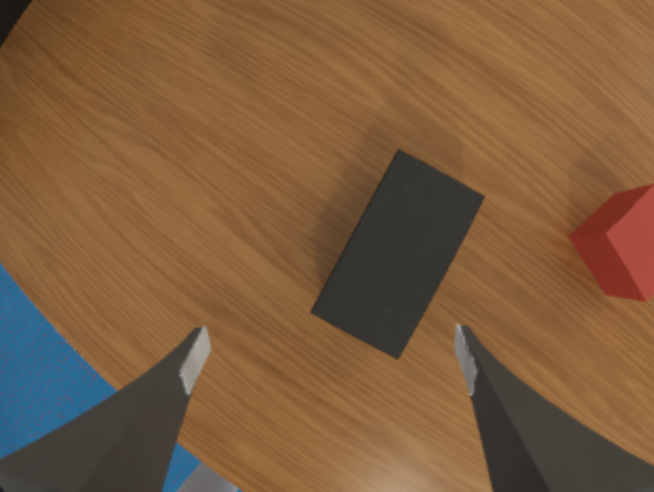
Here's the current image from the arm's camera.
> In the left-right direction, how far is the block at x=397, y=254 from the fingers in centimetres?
3.2 cm right.
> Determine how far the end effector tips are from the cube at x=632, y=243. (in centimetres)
About 20.4 cm.
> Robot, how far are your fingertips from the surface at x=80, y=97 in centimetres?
About 32.8 cm.
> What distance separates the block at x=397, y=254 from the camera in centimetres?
About 23.3 cm.
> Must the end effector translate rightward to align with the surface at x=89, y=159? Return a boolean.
False
